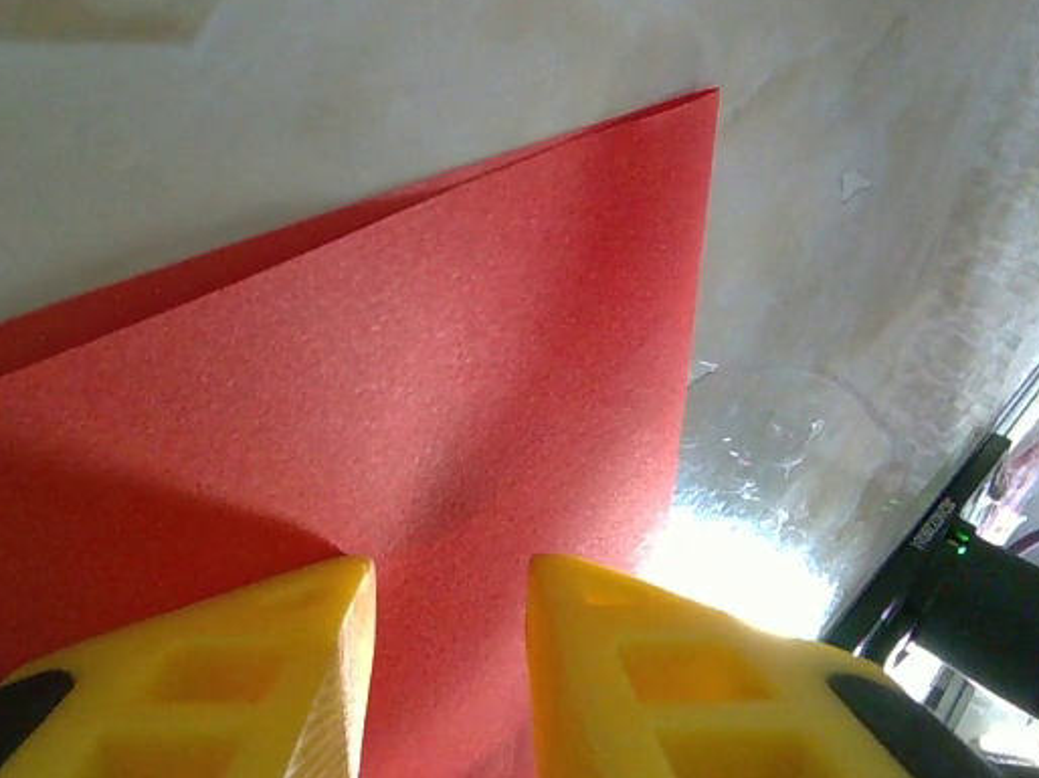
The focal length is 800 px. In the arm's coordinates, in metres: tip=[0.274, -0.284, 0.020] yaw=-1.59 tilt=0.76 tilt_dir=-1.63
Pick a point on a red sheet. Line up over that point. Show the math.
Red sheet: at (415, 358)
Going straight down, the gripper lands at: (410, 561)
Offset right in the picture ≈ 0.000 m
Offset up in the picture ≈ 0.029 m
Picture right, in the arm's axes = (cos(yaw), sin(yaw)) = (cos(-1.59), sin(-1.59)) = (-0.019, -1.000)
Picture up, in the arm's axes = (-sin(yaw), cos(yaw)) = (1.000, -0.019)
Move = offset right × picture right + offset up × picture up = 0.000 × (-0.019, -1.000) + 0.029 × (1.000, -0.019) = (0.029, -0.001) m
Goal = tip + move = (0.274, -0.284) + (0.029, -0.001) = (0.303, -0.285) m
Length of the move = √(0.029² + (-0.001)²) = 0.029 m
Already lined up (within 0.02 m)? 0.029 ≥ 0.02, so no
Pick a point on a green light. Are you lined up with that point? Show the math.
Green light: at (963, 548)
Going straight down, the gripper lands at: (410, 561)
Offset right in the picture ≈ 0.322 m
Offset up in the picture ≈ -0.200 m
Picture right, in the arm's axes = (cos(yaw), sin(yaw)) = (cos(-1.59), sin(-1.59)) = (-0.019, -1.000)
Picture up, in the arm's axes = (-sin(yaw), cos(yaw)) = (1.000, -0.019)
Move = offset right × picture right + offset up × picture up = 0.322 × (-0.019, -1.000) + (-0.200) × (1.000, -0.019) = (-0.206, -0.318) m
Goal = tip + move = (0.274, -0.284) + (-0.206, -0.318) = (0.068, -0.602) m
Length of the move = √((-0.206)² + (-0.318)²) = 0.379 m
Lined up (within 0.02 m)? 0.379 ≥ 0.02, so no
